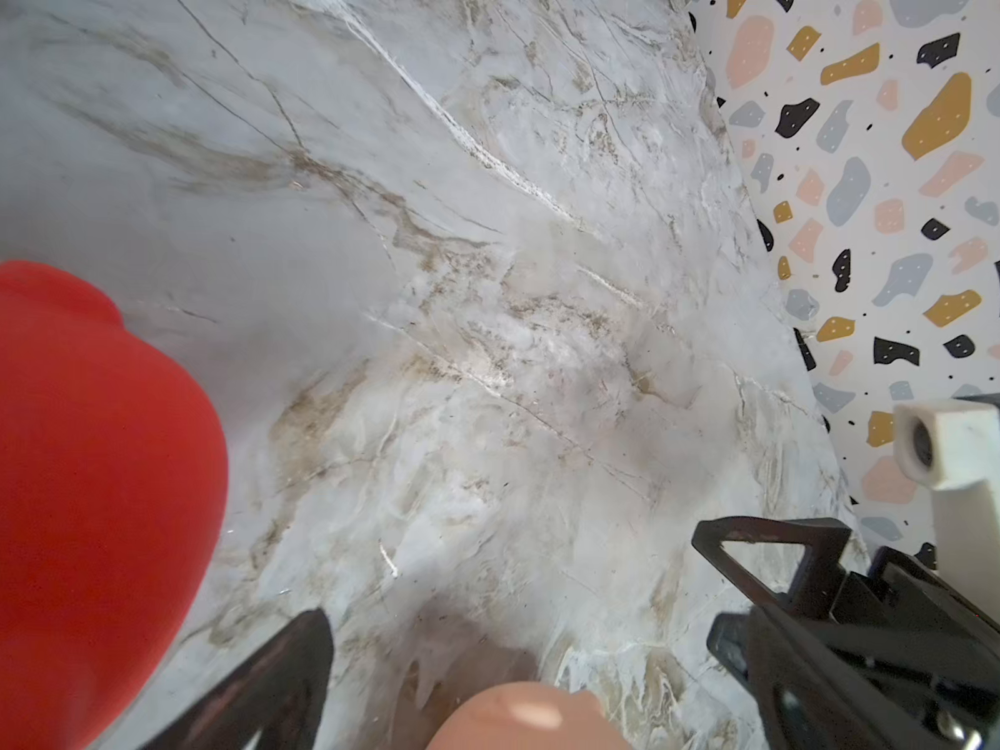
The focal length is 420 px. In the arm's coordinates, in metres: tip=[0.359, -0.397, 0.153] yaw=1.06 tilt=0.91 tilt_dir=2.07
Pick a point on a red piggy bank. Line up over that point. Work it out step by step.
Red piggy bank: pixel (64, 486)
Where the gripper would land: (380, 568)
Gap right in the image ≈ -0.091 m
Gap up in the image ≈ 0.029 m
Image right, in the arm's axes = (cos(yaw), sin(yaw)) = (cos(1.06), sin(1.06)) = (0.489, 0.872)
Image up, in the arm's axes = (-sin(yaw), cos(yaw)) = (-0.872, 0.489)
Move = gap right * image right + gap up * image up = -0.091 * (0.489, 0.872) + 0.029 * (-0.872, 0.489) = (-0.070, -0.065) m
Target = tip + move = (0.359, -0.397) + (-0.070, -0.065) = (0.289, -0.462) m
Distance to move = sqrt((-0.070)^2 + (-0.065)^2) = 0.096 m
Lined up already (within 0.02 m)? 0.096 >= 0.02, so no
